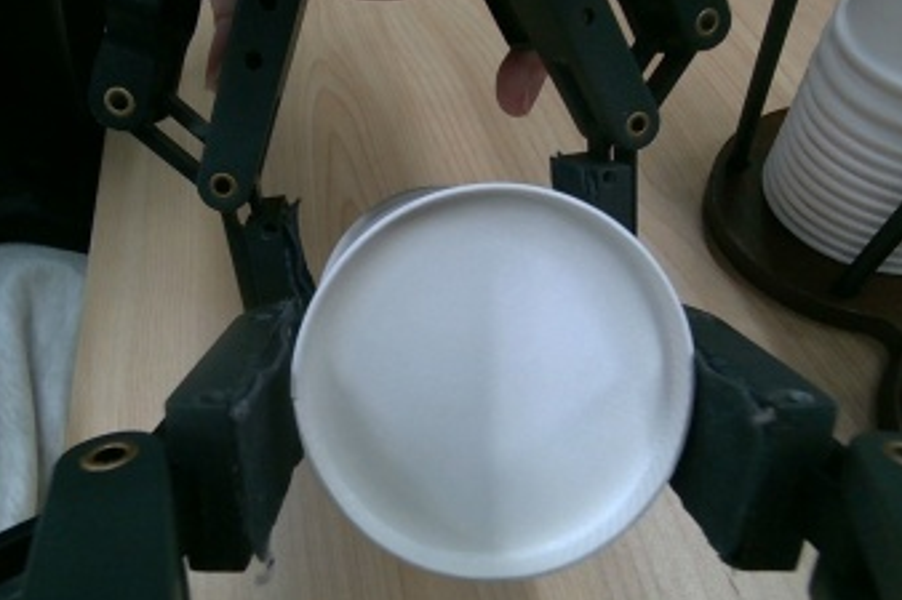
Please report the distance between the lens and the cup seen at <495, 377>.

8.2 cm

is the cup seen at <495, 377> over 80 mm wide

no

